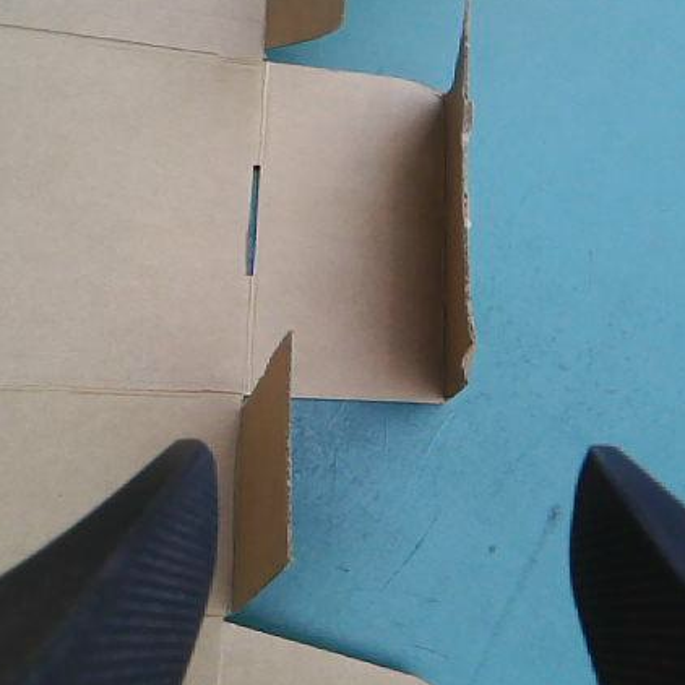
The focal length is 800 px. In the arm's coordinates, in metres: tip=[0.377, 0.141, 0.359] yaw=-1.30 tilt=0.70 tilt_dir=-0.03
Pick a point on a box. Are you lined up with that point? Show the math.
Box: pixel (65, 211)
Spot straight below the gripper: (263, 523)
Error right in the image ≈ -0.096 m
Error up in the image ≈ 0.145 m
Image right, in the arm's axes = (cos(yaw), sin(yaw)) = (cos(-1.30), sin(-1.30)) = (0.267, -0.964)
Image up, in the arm's axes = (-sin(yaw), cos(yaw)) = (0.964, 0.267)
Move = error right · image right + error up · image up = -0.096 · (0.267, -0.964) + 0.145 · (0.964, 0.267) = (0.114, 0.131) m
Target = tip + move = (0.377, 0.141) + (0.114, 0.131) = (0.491, 0.272) m
Distance to move = √(0.114² + 0.131²) = 0.174 m
Lined up (within 0.02 m)? 0.174 ≥ 0.02, so no
